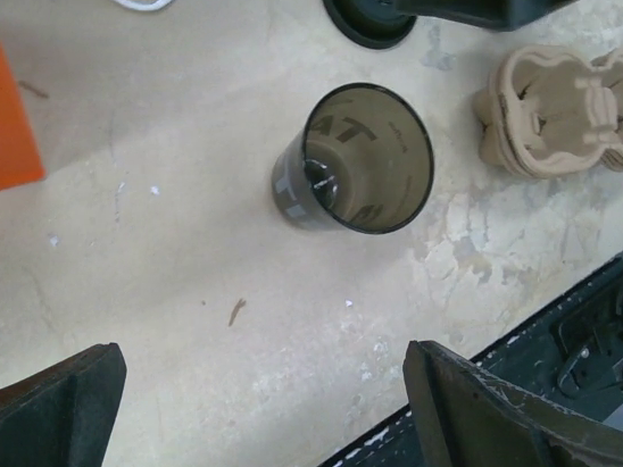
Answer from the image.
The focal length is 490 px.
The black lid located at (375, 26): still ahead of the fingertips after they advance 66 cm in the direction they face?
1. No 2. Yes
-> 1. No
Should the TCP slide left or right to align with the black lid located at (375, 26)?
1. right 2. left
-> 1. right
